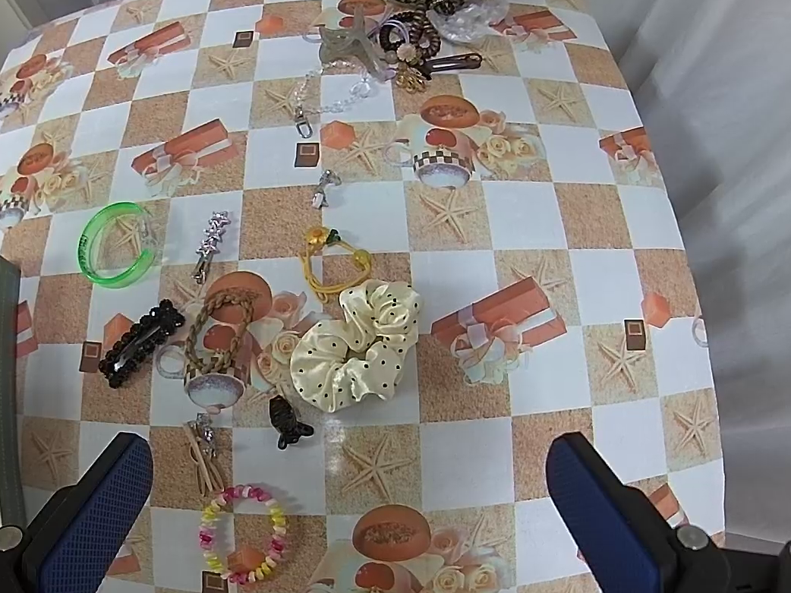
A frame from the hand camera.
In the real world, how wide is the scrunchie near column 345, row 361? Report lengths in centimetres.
6.6
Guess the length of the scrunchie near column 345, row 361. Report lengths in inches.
3.7
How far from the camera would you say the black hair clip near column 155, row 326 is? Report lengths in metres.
0.338
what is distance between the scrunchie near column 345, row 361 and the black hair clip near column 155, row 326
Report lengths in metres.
0.149
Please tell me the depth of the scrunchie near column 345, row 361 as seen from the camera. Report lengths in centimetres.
31.6
